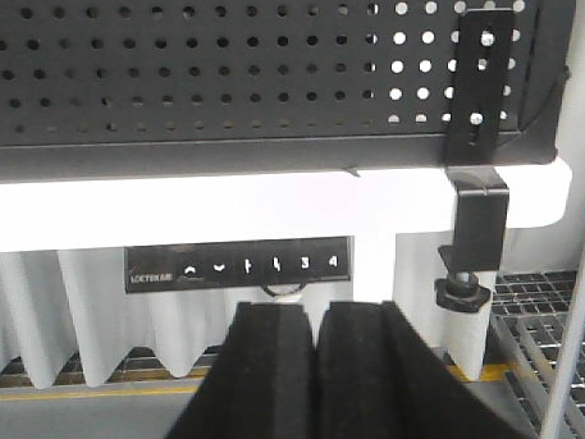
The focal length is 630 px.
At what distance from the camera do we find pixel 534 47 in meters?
0.34

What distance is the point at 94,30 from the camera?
0.34 m

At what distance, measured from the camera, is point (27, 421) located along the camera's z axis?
1319 millimetres

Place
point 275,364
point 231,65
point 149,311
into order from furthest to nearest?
point 149,311 → point 231,65 → point 275,364

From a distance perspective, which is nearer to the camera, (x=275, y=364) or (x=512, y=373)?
(x=275, y=364)

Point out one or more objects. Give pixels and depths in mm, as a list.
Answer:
- clamp (470, 213): 361 mm

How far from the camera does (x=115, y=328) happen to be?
134.7 cm

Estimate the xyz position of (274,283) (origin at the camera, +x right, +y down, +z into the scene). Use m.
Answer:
(-0.010, 0.037, 0.372)

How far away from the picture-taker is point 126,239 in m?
0.36

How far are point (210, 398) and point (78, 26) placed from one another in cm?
29.6

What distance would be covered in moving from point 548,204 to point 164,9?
246 mm

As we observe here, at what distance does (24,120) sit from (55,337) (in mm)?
1078

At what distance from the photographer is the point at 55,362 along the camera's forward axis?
4.465ft

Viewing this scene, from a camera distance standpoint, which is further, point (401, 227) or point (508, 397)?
point (508, 397)

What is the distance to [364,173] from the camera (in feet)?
1.25

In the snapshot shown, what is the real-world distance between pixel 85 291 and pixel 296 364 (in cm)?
122.3

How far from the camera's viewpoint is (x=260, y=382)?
91mm

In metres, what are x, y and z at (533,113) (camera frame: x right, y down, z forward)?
(0.141, -0.062, 0.366)
